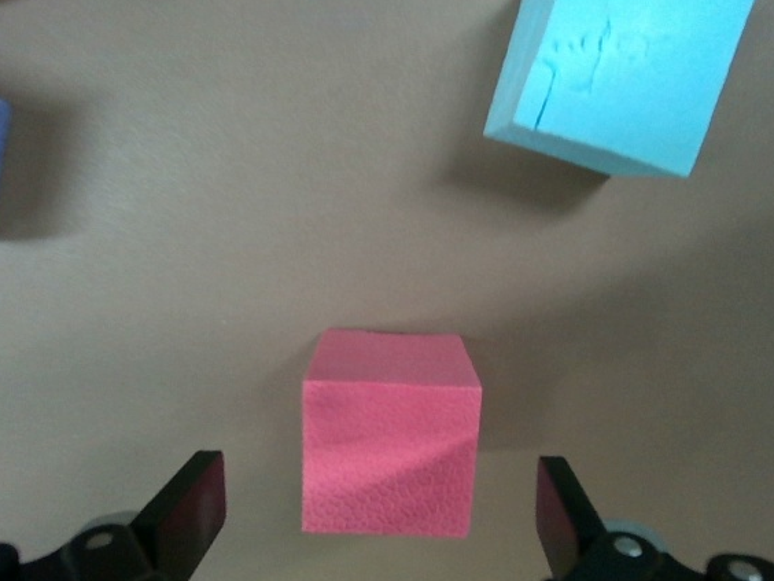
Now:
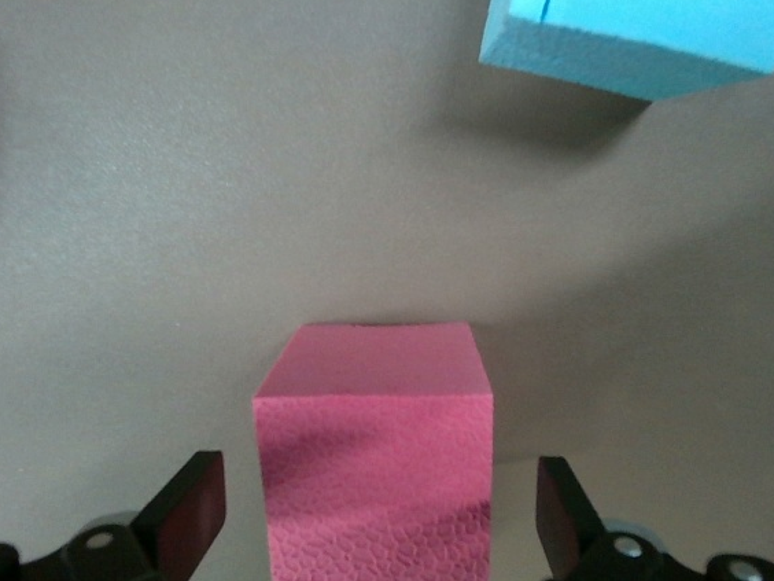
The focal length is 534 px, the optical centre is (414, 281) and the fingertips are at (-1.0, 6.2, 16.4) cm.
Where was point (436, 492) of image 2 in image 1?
[433, 460]
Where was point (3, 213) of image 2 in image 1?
[84, 226]
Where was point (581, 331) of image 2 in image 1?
[547, 347]
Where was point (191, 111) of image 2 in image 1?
[252, 154]
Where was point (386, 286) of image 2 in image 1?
[396, 302]
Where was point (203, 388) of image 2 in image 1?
[239, 375]
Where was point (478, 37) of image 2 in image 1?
[483, 117]
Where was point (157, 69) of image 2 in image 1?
[229, 117]
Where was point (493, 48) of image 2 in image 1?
[496, 132]
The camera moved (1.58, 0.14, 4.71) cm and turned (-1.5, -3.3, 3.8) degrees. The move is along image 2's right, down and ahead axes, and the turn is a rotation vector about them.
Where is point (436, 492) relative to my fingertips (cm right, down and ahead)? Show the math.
Match in image 1: (433, 460)
Lens distortion: small
Without the rotation = (433, 460) rotated by (1.5, 3.3, -3.8) degrees = (475, 443)
Disparity in y = 443 - 492 = -49 px
Pixels from centre = 443 - 281 = 162 px
Depth = (focal length · move down - pixels from centre · move ahead) / disparity = (534 · 0.14 - 162 · 4.71) / (-49) = (74.76 - 763.02) / (-49) = -688.26 / (-49) = 14.0 cm
Right of the camera = (x - centre x) · depth / focal length = (436 - 414) · 14.0 / 534 = 0.6 cm
Down from the camera = (y - centre y) · depth / focal length = (492 - 281) · 14.0 / 534 = 5.5 cm
Offset = (right, down, depth) - fingertips = (0.6, 5.5, 14.0) - (-1.0, 6.2, 16.4) = (1.6, -0.7, -2.4) cm
Between the fingers? yes
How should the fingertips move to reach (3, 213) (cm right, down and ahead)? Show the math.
Match in image 1: (84, 226)
Lens distortion: small
Without the rotation = (84, 226) rotated by (1.5, 3.3, -3.8) degrees = (121, 234)
Disparity in x = 121 - 3 = 118 px
Pixels from centre = 121 - 414 = -293 px
Depth = (focal length · move right - pixels from centre · move ahead) / disparity = (534 · 1.58 - (-293) · 4.71) / 118 = (843.72 - (-1380.03)) / 118 = 2223.75 / 118 = 18.8 cm
Right of the camera ≈ -14.7 cm
Down from the camera ≈ -2.4 cm
Offset = (right, down, depth) - fingertips = (-14.7, -2.4, 18.8) - (-1.0, 6.2, 16.4) = (-13.7, -8.6, 2.4) cm
Between the fingers? no
